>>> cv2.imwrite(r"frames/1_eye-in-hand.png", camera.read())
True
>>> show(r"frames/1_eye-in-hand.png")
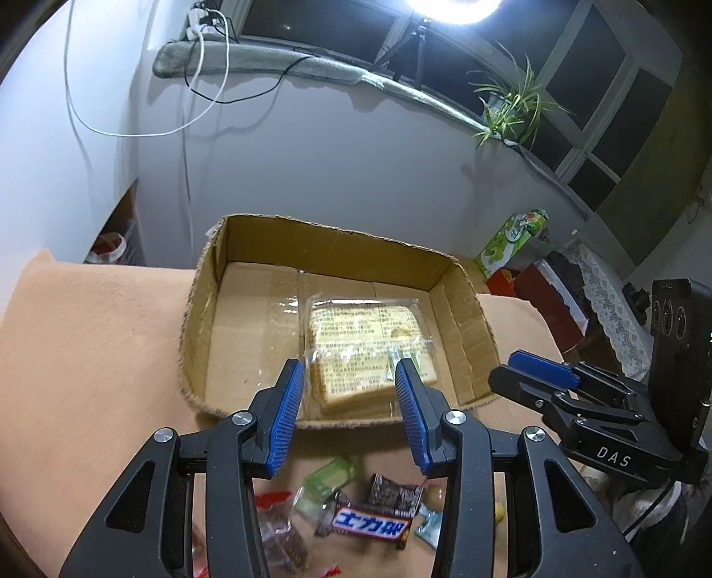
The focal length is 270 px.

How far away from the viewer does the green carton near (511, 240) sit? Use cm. around 80.1 cm
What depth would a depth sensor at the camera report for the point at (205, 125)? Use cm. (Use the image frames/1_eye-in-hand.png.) around 43.4 cm
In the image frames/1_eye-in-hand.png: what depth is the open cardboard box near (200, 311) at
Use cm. around 18.0 cm
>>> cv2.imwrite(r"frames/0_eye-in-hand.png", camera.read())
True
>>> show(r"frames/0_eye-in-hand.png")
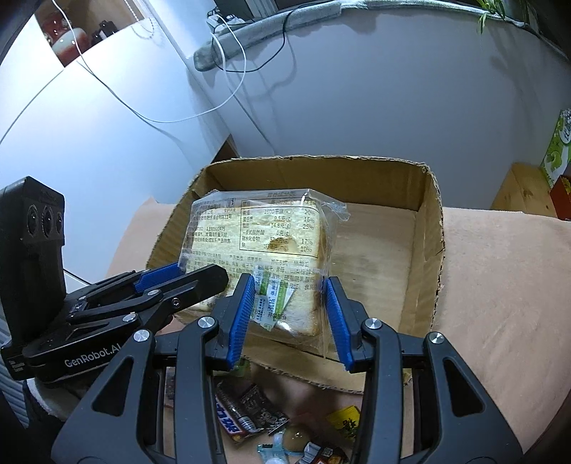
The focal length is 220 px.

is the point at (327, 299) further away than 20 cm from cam no
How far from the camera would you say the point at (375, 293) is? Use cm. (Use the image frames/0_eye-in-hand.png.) around 17.1 cm
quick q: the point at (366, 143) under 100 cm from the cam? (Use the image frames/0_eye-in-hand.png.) yes
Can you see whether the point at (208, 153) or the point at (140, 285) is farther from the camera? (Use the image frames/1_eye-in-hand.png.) the point at (208, 153)
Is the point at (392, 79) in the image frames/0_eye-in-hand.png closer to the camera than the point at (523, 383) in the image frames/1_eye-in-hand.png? no
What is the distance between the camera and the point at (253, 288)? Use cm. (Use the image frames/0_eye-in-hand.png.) around 11.6 cm
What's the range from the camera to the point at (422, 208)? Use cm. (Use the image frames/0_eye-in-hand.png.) around 17.7 cm
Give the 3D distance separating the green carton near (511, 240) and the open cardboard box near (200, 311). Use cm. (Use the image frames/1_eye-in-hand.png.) around 92.5 cm
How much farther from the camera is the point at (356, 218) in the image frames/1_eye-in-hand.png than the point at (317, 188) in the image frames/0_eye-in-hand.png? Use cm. 49.0 cm
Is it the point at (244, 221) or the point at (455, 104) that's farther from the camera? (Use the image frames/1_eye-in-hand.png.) the point at (455, 104)
